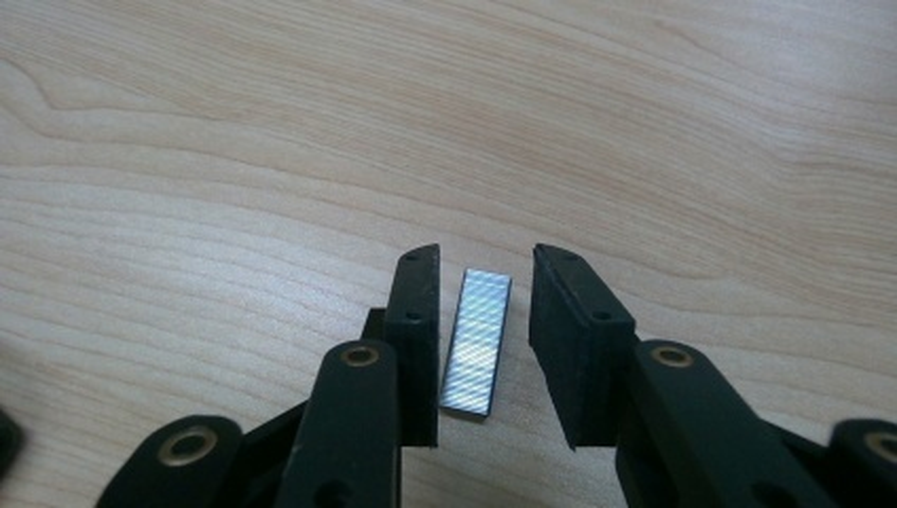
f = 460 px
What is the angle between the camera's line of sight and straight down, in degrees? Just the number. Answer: 23
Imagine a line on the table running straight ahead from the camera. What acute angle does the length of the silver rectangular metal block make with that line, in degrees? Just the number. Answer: 13
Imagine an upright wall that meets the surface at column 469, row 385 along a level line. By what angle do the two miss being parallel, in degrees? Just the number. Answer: 89
